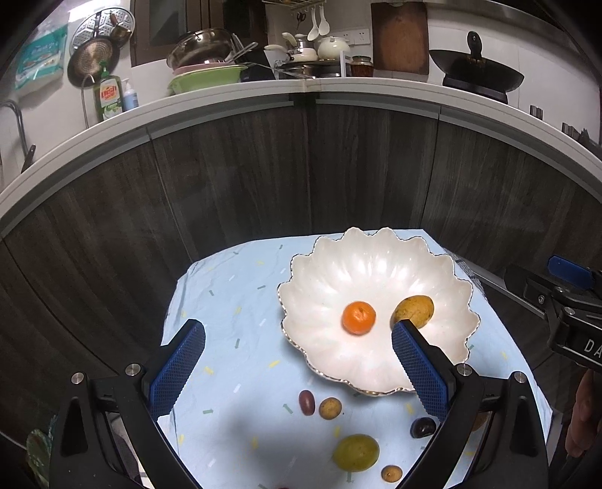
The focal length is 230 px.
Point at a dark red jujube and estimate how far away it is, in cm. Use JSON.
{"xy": [306, 401], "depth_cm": 23.2}
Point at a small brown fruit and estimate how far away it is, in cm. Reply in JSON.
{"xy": [330, 408], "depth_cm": 21.8}
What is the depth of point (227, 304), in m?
0.364
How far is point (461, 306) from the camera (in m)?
0.271
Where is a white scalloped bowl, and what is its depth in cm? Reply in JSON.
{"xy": [376, 263], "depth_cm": 38.7}
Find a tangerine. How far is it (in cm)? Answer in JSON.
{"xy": [358, 318], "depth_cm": 29.2}
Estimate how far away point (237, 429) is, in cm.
21.3
